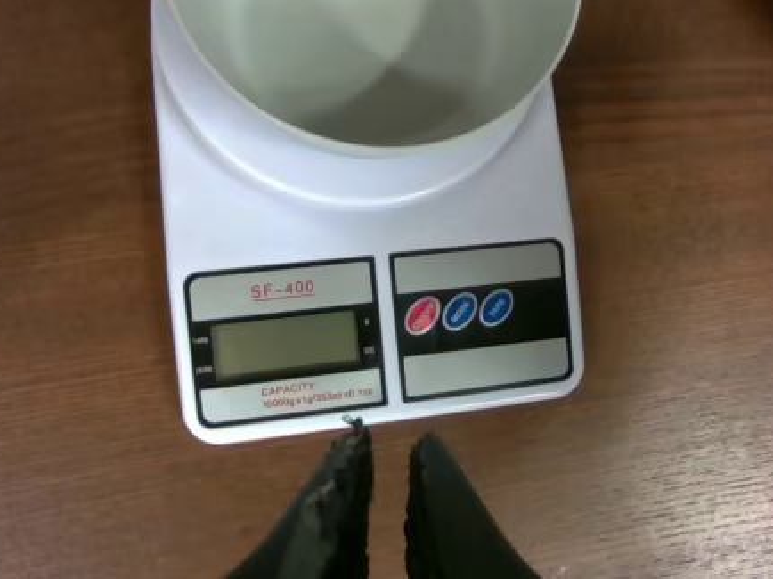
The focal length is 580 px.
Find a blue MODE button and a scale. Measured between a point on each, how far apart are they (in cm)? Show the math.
Blue MODE button: at (497, 303), depth ≈ 22.2 cm
Scale: at (374, 284), depth ≈ 21.5 cm
Offset in the image plane ≈ 4.7 cm
Depth offset = 22.2 − 21.5 = 0.7 cm
Straight-line distance = √(offset in the image plane² + depth offset²) = √(4.7² + 0.7²) = 4.8 cm
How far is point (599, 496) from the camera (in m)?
0.238
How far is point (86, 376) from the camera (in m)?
0.217
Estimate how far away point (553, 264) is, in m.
0.225
